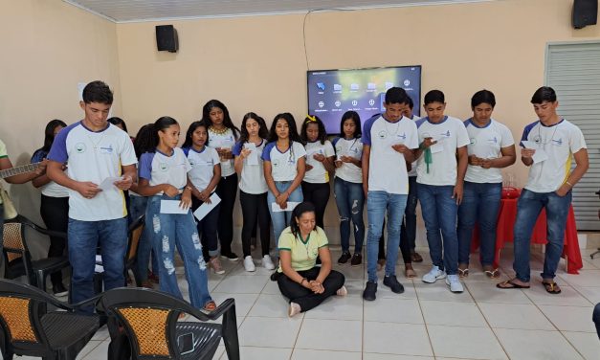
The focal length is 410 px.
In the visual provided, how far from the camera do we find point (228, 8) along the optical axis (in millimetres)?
4352

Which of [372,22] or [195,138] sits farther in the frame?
[372,22]

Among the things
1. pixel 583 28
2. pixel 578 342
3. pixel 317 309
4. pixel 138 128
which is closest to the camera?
pixel 578 342

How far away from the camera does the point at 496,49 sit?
429cm

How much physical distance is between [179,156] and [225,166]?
3.73ft

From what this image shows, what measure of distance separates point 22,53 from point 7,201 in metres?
1.34

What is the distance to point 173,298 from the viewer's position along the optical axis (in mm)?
1505

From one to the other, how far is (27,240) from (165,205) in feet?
5.08

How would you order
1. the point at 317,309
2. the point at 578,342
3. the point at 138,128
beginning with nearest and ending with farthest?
the point at 578,342 < the point at 317,309 < the point at 138,128

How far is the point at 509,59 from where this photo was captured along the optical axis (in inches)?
168

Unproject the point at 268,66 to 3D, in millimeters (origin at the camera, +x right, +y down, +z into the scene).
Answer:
(-358, -1287, 4621)

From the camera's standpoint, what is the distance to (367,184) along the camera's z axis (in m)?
3.26

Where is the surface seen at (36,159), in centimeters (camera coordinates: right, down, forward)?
(-213, -17, 329)

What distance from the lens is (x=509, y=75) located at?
14.1ft

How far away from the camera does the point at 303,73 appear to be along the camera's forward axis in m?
4.57

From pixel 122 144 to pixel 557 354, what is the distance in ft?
9.69

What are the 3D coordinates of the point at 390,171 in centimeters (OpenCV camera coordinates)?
(70, -6, 313)

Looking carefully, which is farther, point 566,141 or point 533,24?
point 533,24

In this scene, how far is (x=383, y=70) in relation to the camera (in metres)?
4.40

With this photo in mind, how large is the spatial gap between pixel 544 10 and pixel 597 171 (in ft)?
5.87

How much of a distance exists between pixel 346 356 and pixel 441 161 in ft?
5.51

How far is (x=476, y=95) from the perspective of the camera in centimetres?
333

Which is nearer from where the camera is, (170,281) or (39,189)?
(170,281)
